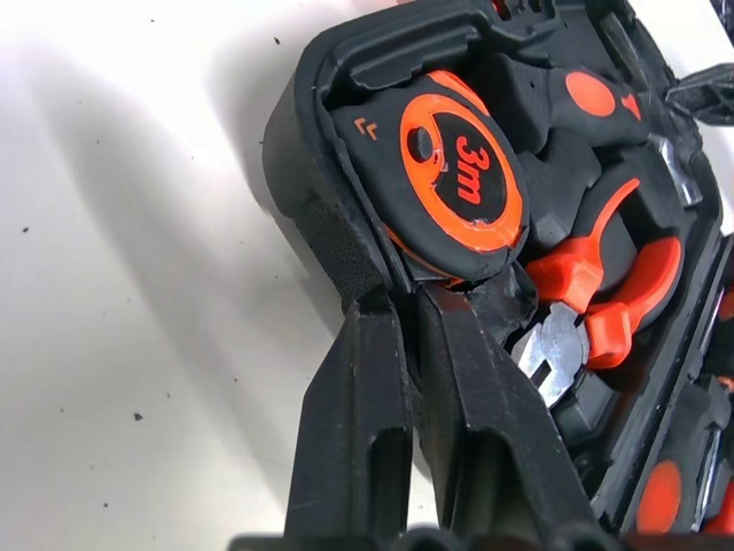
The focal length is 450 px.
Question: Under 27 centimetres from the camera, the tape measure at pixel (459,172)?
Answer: Yep.

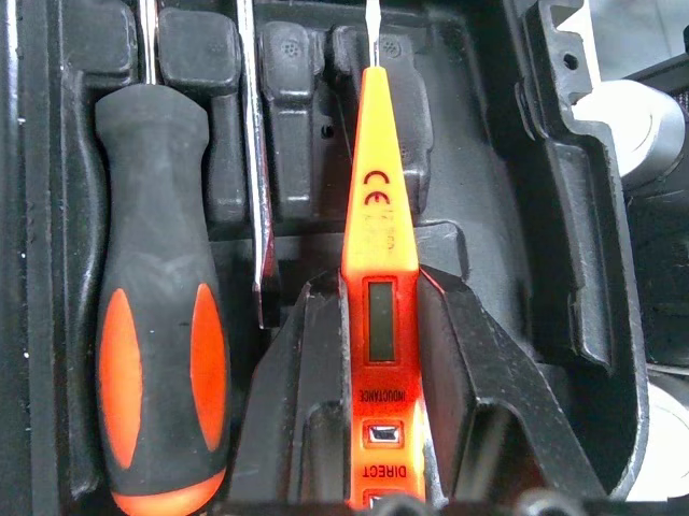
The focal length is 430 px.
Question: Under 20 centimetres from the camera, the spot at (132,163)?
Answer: Yep.

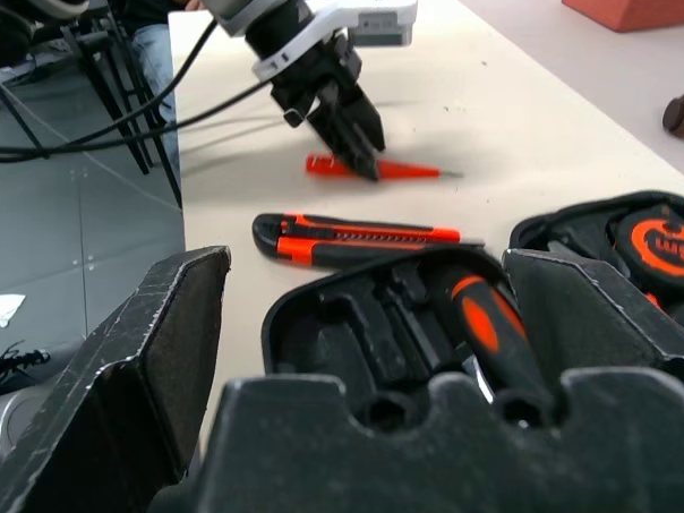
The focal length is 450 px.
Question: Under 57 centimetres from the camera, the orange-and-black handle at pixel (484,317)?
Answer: Yep.

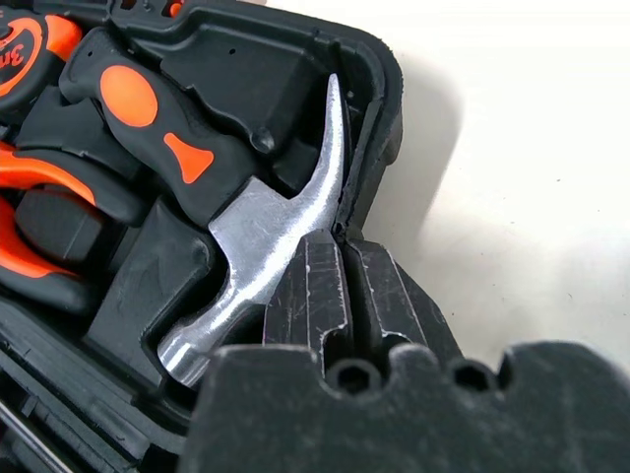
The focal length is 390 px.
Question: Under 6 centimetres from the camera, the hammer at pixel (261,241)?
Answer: Nope.

